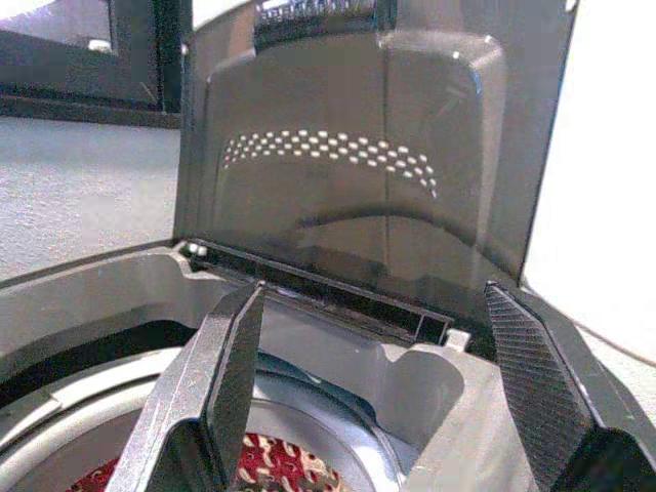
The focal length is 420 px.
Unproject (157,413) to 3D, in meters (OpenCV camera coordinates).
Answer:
(-0.028, 0.028, 0.066)

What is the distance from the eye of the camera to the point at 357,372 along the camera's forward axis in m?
0.371

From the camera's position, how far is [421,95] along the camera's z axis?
328 millimetres

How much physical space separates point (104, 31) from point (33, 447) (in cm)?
53.1

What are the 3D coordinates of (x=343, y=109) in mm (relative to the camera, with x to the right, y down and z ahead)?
(14, -118, 375)

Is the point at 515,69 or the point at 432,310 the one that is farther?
the point at 432,310

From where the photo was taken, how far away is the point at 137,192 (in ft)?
2.089

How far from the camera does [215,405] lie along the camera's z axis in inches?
2.72

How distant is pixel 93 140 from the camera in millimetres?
570

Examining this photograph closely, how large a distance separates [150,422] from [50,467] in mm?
466

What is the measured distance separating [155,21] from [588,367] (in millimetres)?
730

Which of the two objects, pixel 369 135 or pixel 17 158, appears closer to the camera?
pixel 369 135

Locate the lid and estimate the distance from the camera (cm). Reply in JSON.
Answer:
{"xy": [378, 154], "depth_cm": 36.2}

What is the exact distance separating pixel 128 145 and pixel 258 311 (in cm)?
60.1

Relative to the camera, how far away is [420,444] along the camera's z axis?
0.308 m

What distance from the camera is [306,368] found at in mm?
410

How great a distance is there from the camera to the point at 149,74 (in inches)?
25.09

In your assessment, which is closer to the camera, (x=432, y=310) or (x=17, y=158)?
(x=432, y=310)
